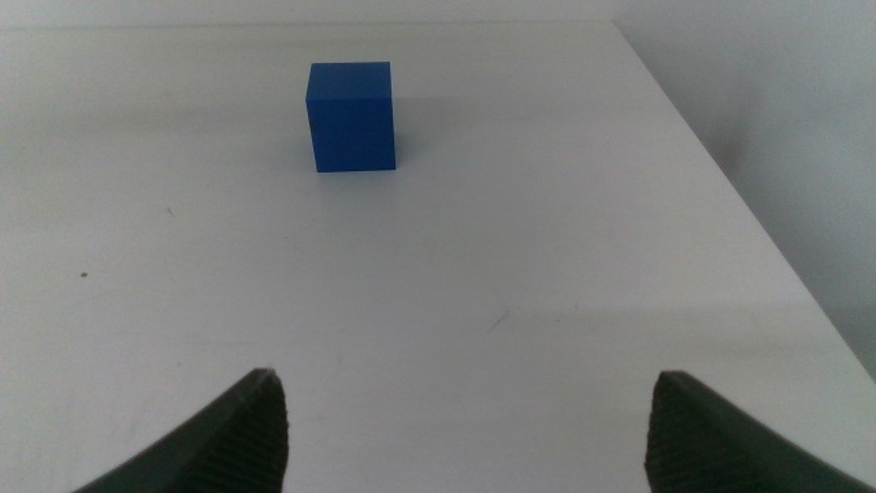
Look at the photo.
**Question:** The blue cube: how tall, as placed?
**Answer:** 4.9 cm

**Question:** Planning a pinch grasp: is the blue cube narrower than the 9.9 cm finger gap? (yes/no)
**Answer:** yes

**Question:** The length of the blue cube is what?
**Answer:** 7.0 cm

